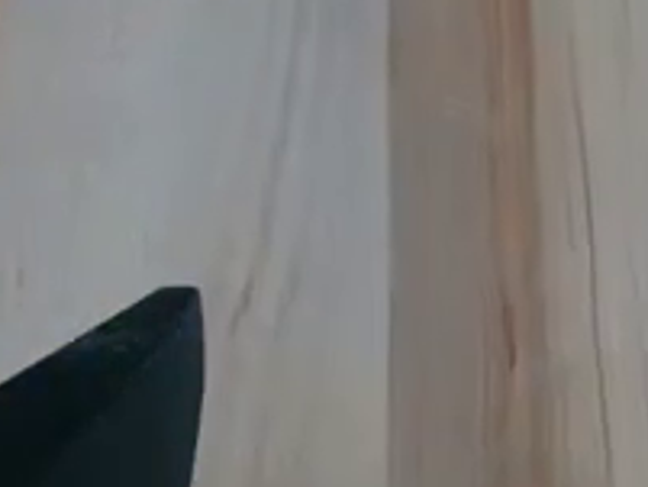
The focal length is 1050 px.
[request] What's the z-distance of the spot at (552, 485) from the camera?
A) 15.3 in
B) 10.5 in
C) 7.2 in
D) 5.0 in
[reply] C) 7.2 in
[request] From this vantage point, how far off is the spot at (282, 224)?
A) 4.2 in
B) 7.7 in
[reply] B) 7.7 in
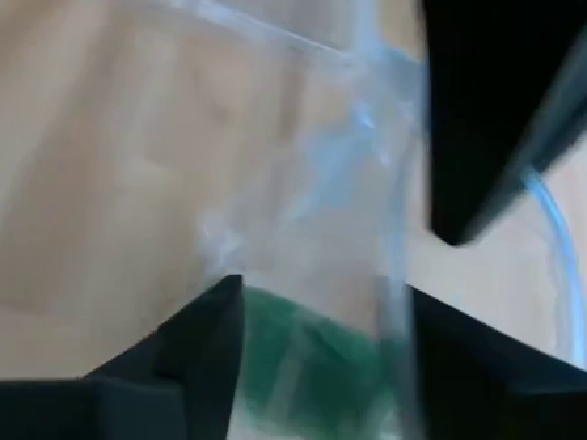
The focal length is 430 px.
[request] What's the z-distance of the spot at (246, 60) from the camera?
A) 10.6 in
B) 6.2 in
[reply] A) 10.6 in
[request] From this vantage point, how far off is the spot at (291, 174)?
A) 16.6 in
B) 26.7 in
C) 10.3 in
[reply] C) 10.3 in
